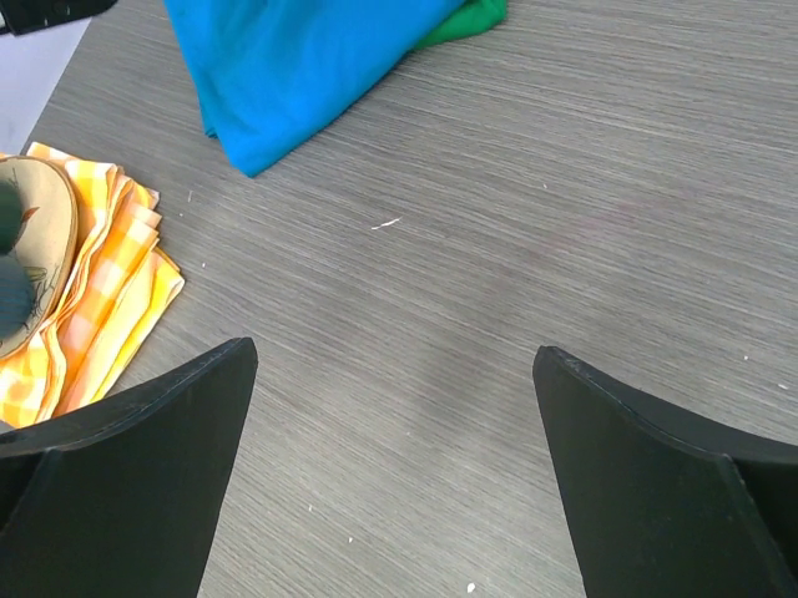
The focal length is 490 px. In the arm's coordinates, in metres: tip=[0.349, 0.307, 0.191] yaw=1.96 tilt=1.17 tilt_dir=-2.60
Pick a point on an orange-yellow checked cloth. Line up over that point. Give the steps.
Orange-yellow checked cloth: at (122, 283)
Spot straight below the gripper: (486, 397)
Offset right in the image ≈ -0.298 m
Offset up in the image ≈ 0.096 m
Image right, in the arm's axes = (cos(yaw), sin(yaw)) = (cos(1.96), sin(1.96)) = (-0.379, 0.925)
Image up, in the arm's axes = (-sin(yaw), cos(yaw)) = (-0.925, -0.379)
Move = offset right × image right + offset up × image up = -0.298 × (-0.379, 0.925) + 0.096 × (-0.925, -0.379) = (0.024, -0.312) m
New position = tip + move = (0.349, 0.307) + (0.024, -0.312) = (0.373, -0.005) m
Length of the move = √(0.024² + (-0.312)²) = 0.313 m
Lined up to begin with (within 0.02 m)? 0.313 ≥ 0.02, so no
